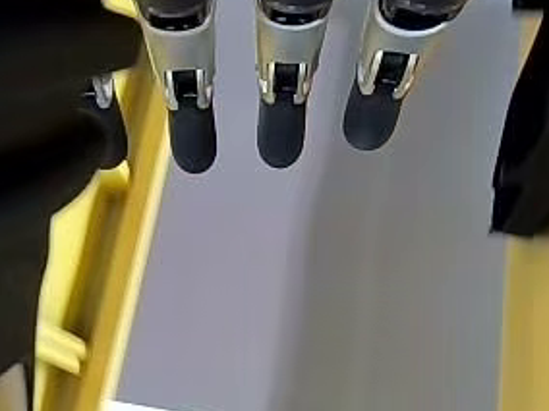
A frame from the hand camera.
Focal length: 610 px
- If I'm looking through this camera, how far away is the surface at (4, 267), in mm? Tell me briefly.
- Close to 60 millimeters.
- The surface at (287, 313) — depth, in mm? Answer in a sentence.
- That's 864 millimeters.
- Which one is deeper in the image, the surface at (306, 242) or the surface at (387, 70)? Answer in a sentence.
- That would be the surface at (306, 242).
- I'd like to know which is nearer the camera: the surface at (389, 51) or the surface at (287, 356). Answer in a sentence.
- It looks like the surface at (389, 51) is nearer.
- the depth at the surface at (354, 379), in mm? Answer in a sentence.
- It's roughly 817 millimeters from the lens.
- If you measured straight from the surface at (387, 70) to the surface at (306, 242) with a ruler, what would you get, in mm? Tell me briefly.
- approx 753 millimeters
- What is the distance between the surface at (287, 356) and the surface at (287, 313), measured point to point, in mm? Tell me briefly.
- Somewhere around 61 millimeters.
